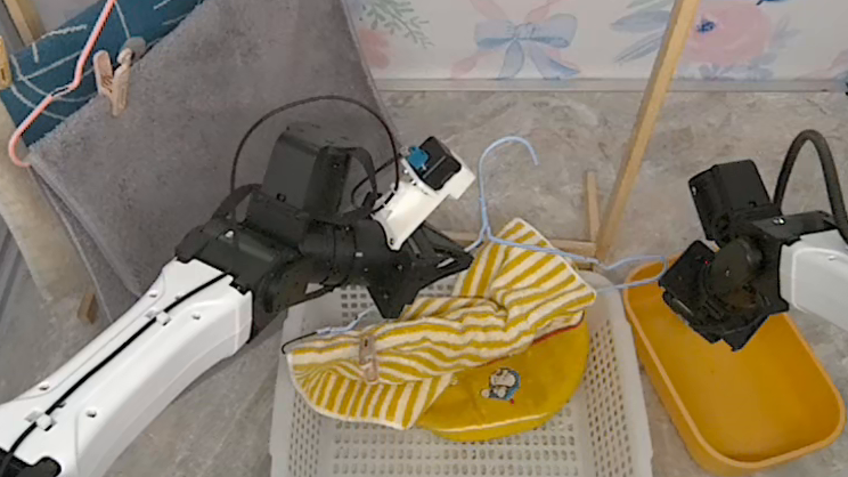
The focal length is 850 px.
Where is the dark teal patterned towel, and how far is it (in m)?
(49, 70), 0.731 m
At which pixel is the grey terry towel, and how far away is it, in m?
(276, 48), 0.850 m
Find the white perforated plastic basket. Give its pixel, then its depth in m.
(590, 462), 0.875 m
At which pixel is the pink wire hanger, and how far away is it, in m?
(80, 81), 0.655 m
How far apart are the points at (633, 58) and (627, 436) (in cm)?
60.9
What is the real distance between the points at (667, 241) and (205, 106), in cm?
60.2
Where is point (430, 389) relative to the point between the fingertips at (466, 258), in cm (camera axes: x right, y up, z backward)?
-3.2, -14.0, -7.1
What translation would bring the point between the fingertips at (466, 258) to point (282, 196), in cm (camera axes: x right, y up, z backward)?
-14.9, 6.1, 15.1
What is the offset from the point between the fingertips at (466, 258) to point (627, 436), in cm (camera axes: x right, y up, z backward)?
15.7, -17.4, -2.9
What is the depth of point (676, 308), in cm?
87.4
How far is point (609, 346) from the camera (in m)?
0.887
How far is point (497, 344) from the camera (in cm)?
81.1
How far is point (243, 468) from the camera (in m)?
0.888
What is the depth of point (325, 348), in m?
0.802
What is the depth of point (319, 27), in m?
0.933
